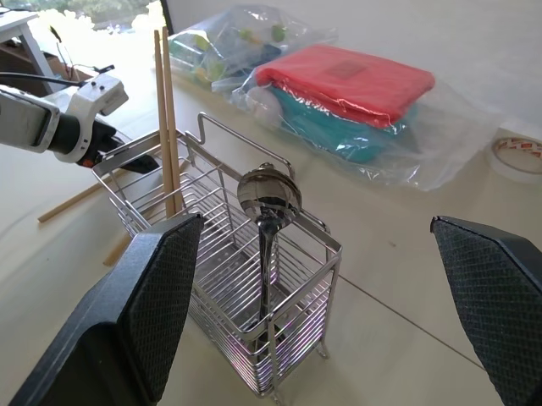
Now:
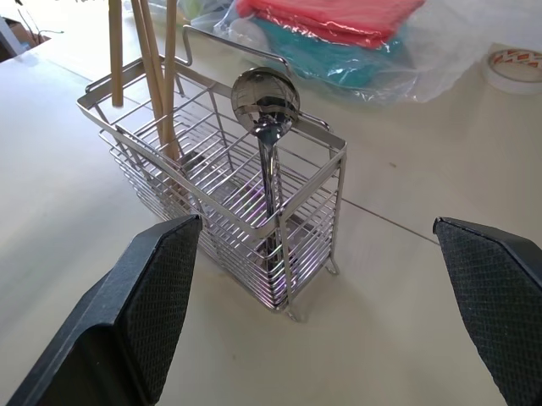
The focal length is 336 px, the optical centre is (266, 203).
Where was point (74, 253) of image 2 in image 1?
[70, 305]
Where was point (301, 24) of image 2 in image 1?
[314, 98]
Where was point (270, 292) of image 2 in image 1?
[256, 380]
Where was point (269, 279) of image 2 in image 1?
[255, 369]
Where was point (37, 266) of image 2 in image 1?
[32, 316]
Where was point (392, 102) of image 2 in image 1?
[396, 181]
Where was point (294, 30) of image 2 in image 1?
[307, 102]
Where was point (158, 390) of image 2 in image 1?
on the gripper
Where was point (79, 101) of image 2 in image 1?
[93, 168]
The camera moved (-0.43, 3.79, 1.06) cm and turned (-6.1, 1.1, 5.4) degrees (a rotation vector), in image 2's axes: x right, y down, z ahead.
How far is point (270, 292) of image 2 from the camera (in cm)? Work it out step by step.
Match in image 1: (256, 380)
Lens distortion: small
Without the rotation = (256, 380) rotated by (6.1, -1.1, -5.4) degrees = (264, 337)
Shift in y = 337 - 292 = 45 px
Pixels from centre = 337 - 203 = 134 px
Depth = (focal length × move down - pixels from centre × move ahead) / shift = (336 × 3.79 - 134 × 1.06) / 45 = (1273.44 - 142.04) / 45 = 1131.4 / 45 = 25.1 cm
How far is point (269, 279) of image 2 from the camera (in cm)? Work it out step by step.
Match in image 1: (255, 369)
Lens distortion: small
Without the rotation = (255, 369) rotated by (6.1, -1.1, -5.4) degrees = (263, 327)
Shift in y = 327 - 279 = 48 px
Pixels from centre = 327 - 203 = 124 px
Depth = (focal length × move down - pixels from centre × move ahead) / shift = (336 × 3.79 - 124 × 1.06) / 48 = (1273.44 - 131.44) / 48 = 1142 / 48 = 23.8 cm
